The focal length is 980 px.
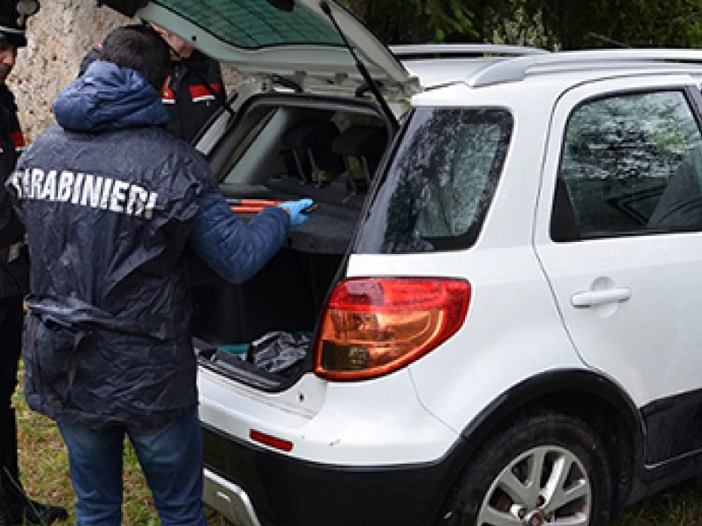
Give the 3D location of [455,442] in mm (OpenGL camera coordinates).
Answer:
(297, -510, -2754)

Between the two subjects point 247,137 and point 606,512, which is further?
point 247,137

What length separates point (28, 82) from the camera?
729 centimetres

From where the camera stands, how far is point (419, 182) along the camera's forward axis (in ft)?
9.36

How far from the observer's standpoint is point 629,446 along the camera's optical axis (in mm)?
3195

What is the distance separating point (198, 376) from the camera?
329 centimetres

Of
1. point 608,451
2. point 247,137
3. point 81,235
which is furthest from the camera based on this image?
point 247,137

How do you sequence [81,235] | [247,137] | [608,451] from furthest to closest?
[247,137] → [608,451] → [81,235]

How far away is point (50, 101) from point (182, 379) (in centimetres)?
479

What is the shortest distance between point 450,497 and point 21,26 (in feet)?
7.37

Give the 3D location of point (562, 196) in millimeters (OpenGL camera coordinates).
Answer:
(655, 206, -2978)

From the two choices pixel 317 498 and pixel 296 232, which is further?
pixel 296 232

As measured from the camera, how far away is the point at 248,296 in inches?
131

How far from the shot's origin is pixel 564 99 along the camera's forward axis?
9.95ft

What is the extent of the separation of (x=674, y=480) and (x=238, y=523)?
1.52 m

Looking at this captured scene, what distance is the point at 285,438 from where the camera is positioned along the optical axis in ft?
9.27

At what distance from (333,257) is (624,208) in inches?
38.4

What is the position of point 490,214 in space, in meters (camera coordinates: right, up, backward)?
(0.41, 0.14, -2.84)

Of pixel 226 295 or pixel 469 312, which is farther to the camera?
pixel 226 295

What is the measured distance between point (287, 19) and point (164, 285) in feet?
3.35

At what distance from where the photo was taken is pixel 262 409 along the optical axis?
117 inches

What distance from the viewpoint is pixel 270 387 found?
9.85 ft

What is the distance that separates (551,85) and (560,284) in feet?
2.09
